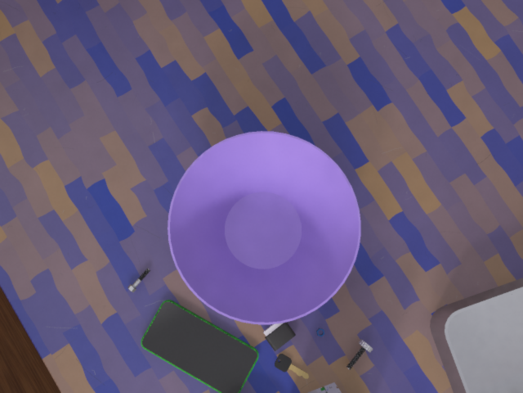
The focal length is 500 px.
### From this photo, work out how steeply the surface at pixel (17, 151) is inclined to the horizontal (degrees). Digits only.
0

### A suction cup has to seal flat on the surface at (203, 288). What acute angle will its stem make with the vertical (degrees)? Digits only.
57

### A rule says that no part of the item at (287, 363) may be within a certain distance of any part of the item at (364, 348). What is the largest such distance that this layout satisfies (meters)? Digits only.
0.051

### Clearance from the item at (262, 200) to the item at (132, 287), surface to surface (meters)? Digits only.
0.084

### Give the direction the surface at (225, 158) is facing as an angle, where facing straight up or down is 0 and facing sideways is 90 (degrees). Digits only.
56

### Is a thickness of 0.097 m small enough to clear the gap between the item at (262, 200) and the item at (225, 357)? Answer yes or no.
no

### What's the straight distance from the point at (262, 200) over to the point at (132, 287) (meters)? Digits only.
0.209

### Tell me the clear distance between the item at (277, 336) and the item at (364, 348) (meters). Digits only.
0.076

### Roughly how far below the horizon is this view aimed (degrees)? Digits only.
82

